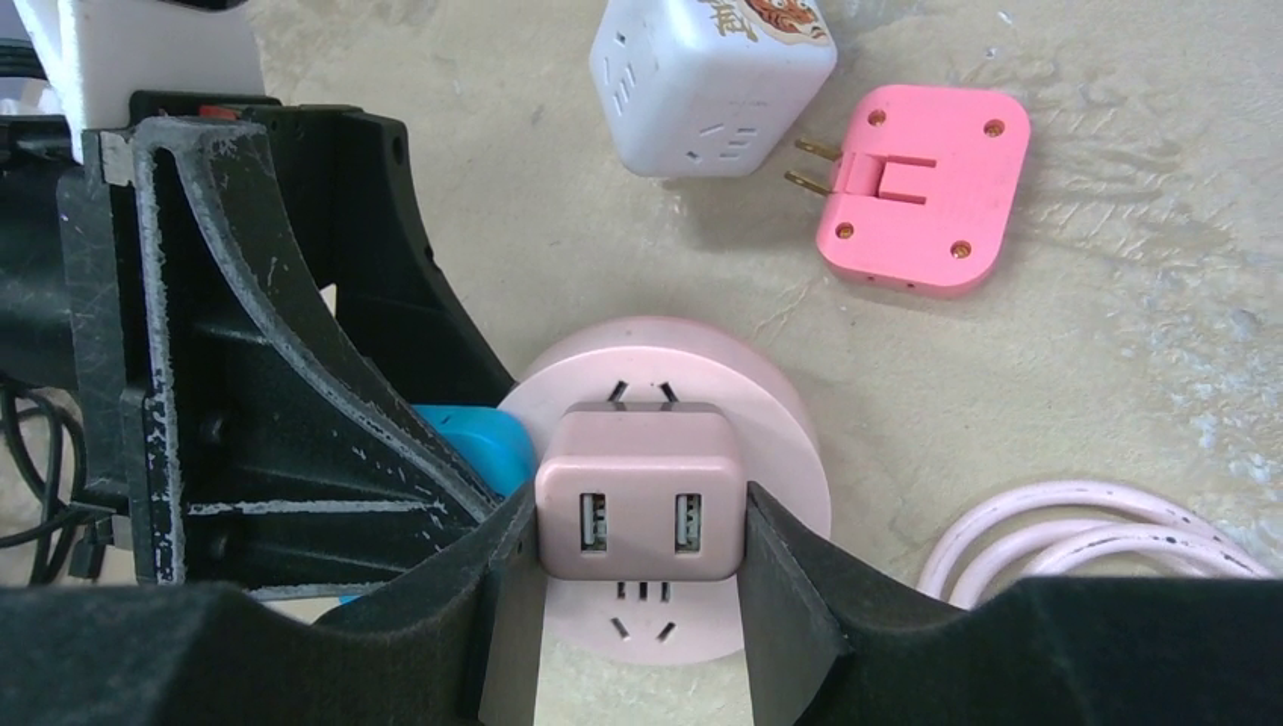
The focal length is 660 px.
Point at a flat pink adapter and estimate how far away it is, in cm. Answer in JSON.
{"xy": [923, 182], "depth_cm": 20.6}
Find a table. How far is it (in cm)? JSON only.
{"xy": [1135, 348], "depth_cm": 19.0}
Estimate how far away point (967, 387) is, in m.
0.206
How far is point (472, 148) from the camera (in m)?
0.303
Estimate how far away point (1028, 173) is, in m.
0.210
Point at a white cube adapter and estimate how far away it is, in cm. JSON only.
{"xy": [711, 76], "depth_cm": 18.5}
